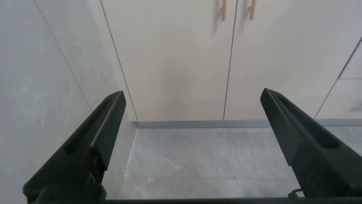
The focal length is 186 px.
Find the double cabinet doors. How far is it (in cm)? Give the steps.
Pixel: (226, 56)
Endpoints: (120, 60), (346, 60)
Span in the image = 346 - 120 = 226 px
Physical span ≈ 77.1 cm
Distance = focal length · physical span / span in the image = 186 · 77.1 / 226 = 63.5 cm
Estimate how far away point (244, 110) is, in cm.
79.1
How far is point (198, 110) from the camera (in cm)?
79.8
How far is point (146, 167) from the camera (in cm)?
80.4
